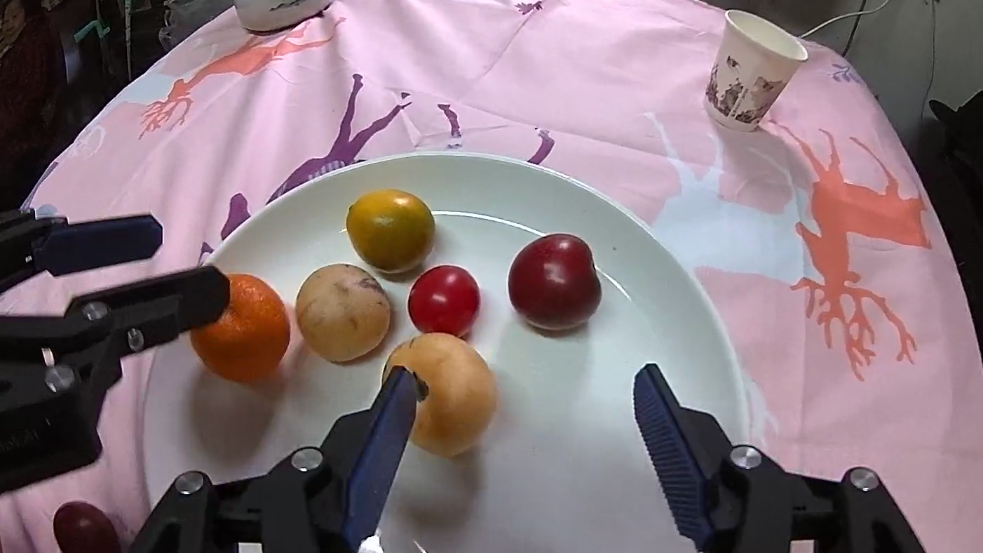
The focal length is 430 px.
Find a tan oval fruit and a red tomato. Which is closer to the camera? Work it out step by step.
Tan oval fruit: at (461, 402), depth: about 13.7 cm
Red tomato: at (445, 297), depth: about 17.3 cm
Comparison: 13.7 < 17.3
Closer: tan oval fruit
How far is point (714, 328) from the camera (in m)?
0.17
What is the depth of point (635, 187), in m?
0.26
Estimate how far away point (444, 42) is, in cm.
36.1
